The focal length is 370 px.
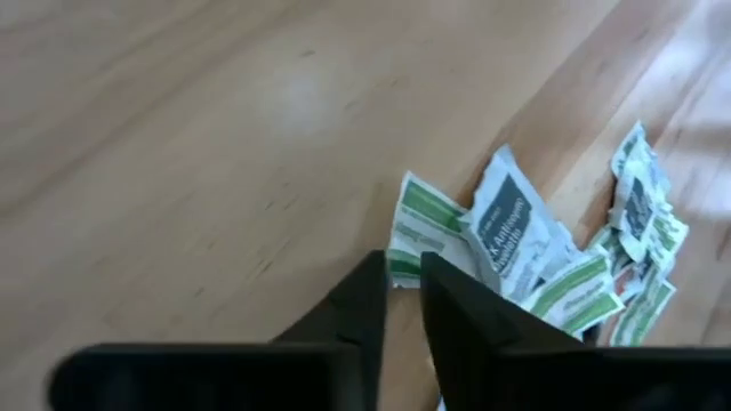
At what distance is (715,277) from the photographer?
0.322 metres

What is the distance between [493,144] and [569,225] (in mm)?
67

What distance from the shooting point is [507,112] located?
130 mm

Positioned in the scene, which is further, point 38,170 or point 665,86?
point 665,86

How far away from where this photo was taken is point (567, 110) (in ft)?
0.496

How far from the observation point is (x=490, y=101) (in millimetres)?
124

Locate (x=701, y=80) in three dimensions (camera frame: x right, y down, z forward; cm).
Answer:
(21.0, -8.0, 23.0)

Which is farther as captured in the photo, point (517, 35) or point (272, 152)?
point (517, 35)

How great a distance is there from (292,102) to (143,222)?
0.041 metres

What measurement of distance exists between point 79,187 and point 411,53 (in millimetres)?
84

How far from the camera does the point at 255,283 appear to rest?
3.47 inches

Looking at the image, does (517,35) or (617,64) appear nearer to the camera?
(517,35)

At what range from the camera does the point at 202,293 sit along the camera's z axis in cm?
8.2

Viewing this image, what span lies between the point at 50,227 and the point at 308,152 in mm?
52

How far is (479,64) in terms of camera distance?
11.8 cm

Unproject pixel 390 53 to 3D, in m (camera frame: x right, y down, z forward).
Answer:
(0.006, -0.042, 0.099)

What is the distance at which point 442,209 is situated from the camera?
0.118m

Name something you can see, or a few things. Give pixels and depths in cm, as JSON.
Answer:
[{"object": "green-and-white strip", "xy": [422, 217], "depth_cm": 11.4}]
